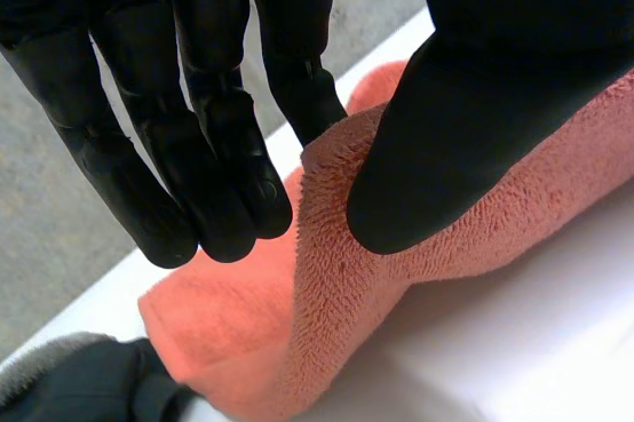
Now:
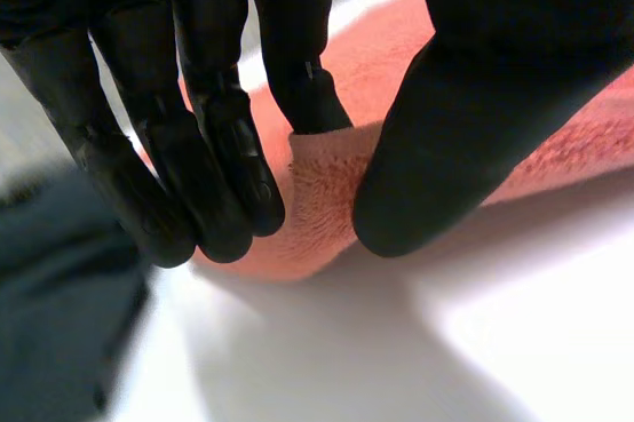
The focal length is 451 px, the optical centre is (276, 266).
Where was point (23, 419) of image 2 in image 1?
out of view
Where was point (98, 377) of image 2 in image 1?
out of view
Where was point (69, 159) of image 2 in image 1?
[62, 343]
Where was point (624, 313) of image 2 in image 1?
out of view
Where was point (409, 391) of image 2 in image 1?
out of view
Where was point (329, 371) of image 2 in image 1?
out of view
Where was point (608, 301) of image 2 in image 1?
out of view
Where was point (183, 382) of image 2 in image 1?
out of view
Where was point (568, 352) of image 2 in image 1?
out of view
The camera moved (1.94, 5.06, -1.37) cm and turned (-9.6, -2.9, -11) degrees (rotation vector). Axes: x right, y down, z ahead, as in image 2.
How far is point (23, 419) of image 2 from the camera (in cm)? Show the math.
Same point in image 1: out of view, so can't triangulate
Depth by eye: about 21.0 cm
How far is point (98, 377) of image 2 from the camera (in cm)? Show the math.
Same point in image 1: out of view, so can't triangulate
Depth by eye: about 21.6 cm
